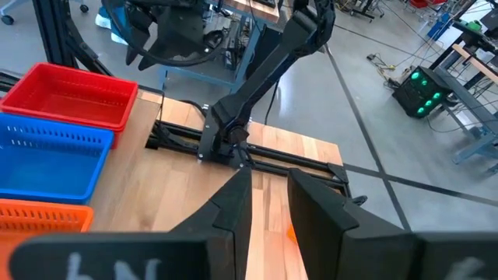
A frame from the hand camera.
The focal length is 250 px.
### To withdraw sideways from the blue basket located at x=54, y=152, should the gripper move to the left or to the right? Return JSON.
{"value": "right"}

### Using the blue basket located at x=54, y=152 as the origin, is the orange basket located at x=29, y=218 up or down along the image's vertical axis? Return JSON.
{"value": "down"}

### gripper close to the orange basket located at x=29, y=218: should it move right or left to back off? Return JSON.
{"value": "right"}

